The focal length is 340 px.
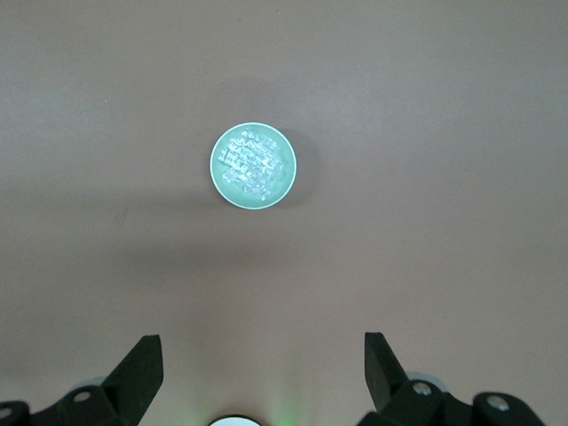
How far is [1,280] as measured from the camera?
63.0cm

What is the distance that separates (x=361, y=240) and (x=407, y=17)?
37.1cm

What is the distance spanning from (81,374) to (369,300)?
0.581m

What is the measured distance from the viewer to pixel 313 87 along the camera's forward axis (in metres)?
0.561

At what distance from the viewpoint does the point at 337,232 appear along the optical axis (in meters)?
0.609

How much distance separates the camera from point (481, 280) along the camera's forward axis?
627mm

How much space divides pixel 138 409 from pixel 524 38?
70.0 cm

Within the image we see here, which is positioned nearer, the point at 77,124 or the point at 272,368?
the point at 77,124

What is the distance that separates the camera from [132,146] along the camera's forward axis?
0.581 meters

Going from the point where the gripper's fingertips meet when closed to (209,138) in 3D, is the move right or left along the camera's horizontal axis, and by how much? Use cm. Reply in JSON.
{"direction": "left", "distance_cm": 11.9}

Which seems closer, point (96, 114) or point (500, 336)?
point (96, 114)

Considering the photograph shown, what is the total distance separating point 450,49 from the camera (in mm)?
548

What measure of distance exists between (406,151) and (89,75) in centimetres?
54.0

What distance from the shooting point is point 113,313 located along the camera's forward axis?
25.31 inches

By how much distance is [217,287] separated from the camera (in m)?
0.631

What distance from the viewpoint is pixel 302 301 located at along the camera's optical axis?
63.6cm

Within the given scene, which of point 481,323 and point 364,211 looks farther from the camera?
point 481,323

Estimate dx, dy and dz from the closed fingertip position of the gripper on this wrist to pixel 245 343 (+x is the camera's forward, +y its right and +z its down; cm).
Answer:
(49.0, -6.7, 18.6)

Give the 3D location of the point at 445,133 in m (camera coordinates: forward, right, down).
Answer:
(0.575, 0.269, -0.136)

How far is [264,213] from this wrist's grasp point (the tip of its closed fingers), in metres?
0.444

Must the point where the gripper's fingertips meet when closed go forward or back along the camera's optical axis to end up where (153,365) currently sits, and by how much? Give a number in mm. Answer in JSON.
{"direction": "back", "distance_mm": 24}

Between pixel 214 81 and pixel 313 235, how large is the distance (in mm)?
309

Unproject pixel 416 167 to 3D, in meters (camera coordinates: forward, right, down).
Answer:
(0.586, 0.223, -0.081)

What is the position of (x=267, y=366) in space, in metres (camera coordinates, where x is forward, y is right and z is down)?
(0.664, -0.036, 0.294)

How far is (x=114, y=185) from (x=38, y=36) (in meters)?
0.260
